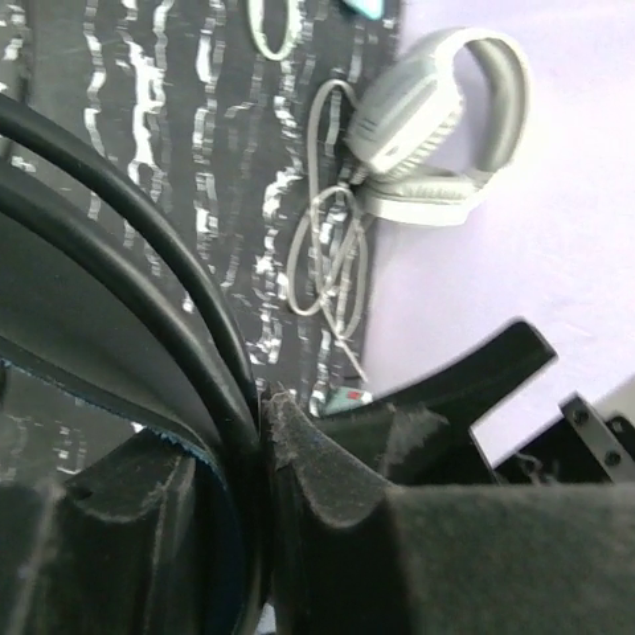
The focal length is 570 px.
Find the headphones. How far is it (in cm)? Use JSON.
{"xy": [413, 192], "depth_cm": 54.6}
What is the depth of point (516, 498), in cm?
3.4
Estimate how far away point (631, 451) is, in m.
0.202
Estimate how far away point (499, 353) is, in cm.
23.4
